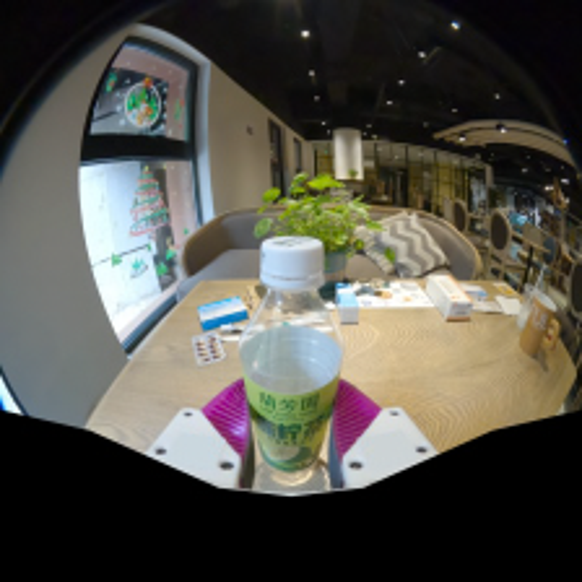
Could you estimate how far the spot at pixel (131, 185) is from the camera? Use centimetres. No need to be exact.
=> 90 centimetres.
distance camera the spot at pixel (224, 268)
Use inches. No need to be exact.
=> 51 inches.
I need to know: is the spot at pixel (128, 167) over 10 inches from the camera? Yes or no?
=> Yes.
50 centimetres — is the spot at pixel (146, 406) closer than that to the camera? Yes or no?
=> Yes.
